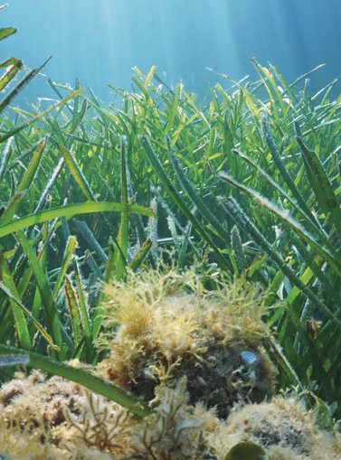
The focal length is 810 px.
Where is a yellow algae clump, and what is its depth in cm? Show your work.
Location: (186, 338)
Edge pixels: (105, 316), (268, 360)
Span in the image = sqrt((268 - 105)^2 + (360 - 316)^2) = 169 px
Real span: about 12.5 cm
Depth = focal length * real span / span in the image = 810 * 12.5 / 169 = 59.9 cm
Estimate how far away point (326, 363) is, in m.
0.73
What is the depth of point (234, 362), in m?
0.59
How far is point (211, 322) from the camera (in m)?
0.60
